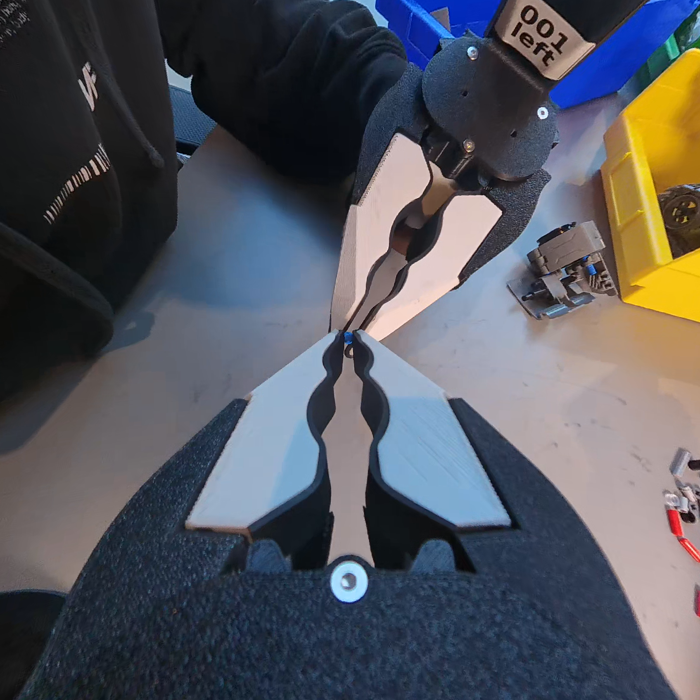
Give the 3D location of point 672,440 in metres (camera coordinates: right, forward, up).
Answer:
(0.247, 0.250, -0.071)

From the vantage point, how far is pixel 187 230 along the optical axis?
266 millimetres

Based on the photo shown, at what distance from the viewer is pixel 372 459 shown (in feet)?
0.249

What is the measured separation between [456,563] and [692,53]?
0.469m

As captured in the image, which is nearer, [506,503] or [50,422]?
[506,503]

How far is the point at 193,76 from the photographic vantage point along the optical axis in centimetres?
31.0

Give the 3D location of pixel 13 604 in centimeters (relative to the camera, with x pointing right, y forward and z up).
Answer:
(-15.6, 14.9, -11.9)

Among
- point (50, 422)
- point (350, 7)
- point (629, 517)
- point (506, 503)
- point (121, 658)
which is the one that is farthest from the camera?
point (350, 7)

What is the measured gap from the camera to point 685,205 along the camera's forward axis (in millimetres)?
324

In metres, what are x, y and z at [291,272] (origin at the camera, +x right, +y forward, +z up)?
(-0.046, 0.265, 0.059)

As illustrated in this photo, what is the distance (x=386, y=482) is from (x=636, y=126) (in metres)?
0.449

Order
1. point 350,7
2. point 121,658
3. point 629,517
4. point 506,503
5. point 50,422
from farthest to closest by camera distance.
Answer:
point 350,7 > point 629,517 > point 50,422 > point 506,503 > point 121,658

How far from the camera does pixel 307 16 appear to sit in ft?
0.813

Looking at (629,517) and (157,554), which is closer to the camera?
(157,554)

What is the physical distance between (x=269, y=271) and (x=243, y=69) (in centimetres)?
16.5

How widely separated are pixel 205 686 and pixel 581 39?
0.725 feet

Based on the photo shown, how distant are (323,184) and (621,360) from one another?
0.298 metres

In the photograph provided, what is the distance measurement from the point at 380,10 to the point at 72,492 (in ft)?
1.783

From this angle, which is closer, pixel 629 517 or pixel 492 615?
pixel 492 615

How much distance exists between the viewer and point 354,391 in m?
0.230

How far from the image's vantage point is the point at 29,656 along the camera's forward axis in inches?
5.38

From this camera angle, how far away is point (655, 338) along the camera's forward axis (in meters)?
0.292

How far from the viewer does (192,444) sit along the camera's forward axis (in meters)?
0.079
